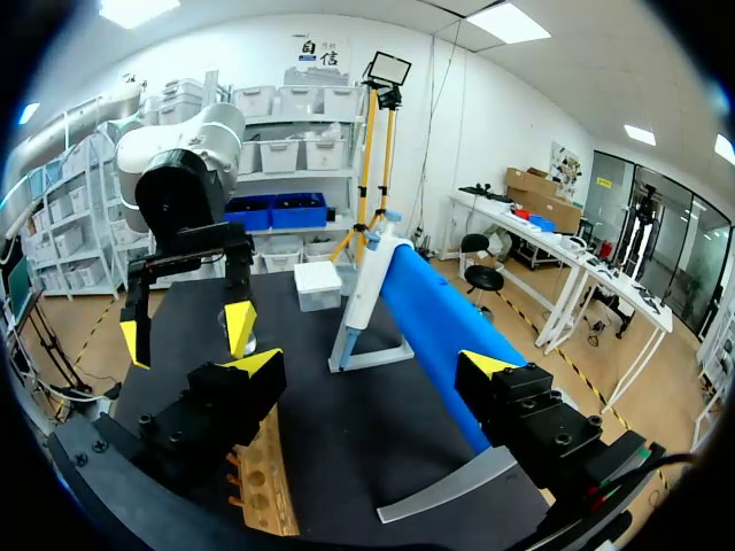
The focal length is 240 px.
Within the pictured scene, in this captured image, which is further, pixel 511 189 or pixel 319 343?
pixel 511 189

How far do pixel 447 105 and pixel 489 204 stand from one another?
1.277 meters

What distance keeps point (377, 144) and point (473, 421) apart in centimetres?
235.9

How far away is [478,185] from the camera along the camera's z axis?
218.5 centimetres

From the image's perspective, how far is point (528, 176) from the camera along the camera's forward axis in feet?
8.119

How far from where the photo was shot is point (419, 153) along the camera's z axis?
2316 millimetres

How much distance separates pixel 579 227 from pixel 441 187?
8.132ft

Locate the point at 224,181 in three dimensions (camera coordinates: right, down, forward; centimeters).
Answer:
(-17.2, -10.0, 23.2)

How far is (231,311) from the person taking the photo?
14.9cm

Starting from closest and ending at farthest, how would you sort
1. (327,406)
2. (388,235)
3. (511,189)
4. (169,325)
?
(388,235) → (327,406) → (169,325) → (511,189)

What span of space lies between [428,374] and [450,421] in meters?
0.231

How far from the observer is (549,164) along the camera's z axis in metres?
2.926

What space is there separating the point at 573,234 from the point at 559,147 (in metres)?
1.616

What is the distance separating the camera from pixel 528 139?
2605 millimetres

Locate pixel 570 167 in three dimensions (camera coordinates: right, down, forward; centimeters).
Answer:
(360.8, -184.2, 302.9)

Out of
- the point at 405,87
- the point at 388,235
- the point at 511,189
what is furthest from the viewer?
the point at 511,189

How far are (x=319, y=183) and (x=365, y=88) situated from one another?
1023 mm

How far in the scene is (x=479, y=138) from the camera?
95.69 inches

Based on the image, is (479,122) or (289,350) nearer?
(289,350)

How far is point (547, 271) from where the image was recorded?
2675 millimetres

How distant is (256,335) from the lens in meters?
0.470

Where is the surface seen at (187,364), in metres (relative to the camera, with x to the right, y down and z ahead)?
(-0.376, 0.197, 0.358)

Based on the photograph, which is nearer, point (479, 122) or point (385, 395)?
point (385, 395)
